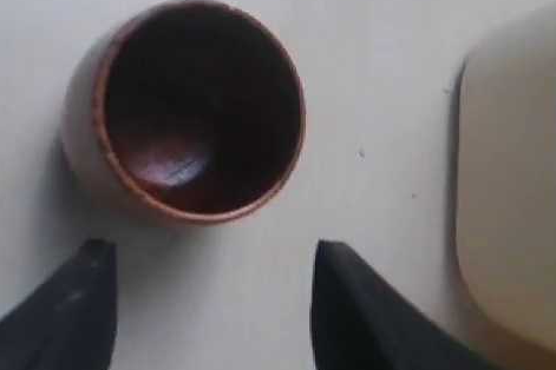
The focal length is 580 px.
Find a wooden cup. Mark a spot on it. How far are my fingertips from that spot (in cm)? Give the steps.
Where the fingertips would meet: at (218, 282), depth ≈ 12.0 cm
Wooden cup: at (184, 119), depth ≈ 23.6 cm
Ahead = object depth - fingertip depth = 23.6 - 12.0 = 11.6 cm
Right of the fingertips ≈ -1.4 cm
Down from the fingertips ≈ -3.5 cm
Straight-line distance = √(ahead² + right² + down²) = √(11.6² + (-1.4)² + (-3.5)²) = 12.2 cm
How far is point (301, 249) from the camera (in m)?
0.260
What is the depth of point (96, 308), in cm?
9.9
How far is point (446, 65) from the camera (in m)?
0.302
